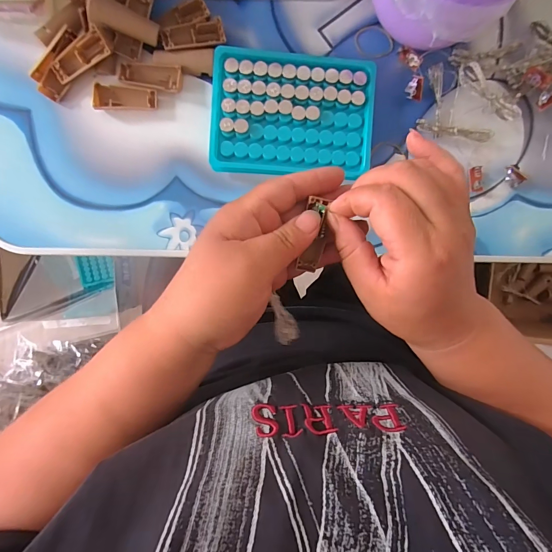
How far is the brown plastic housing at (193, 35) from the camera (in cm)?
27.5
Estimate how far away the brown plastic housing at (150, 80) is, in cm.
27.9
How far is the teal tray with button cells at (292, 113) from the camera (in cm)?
28.2
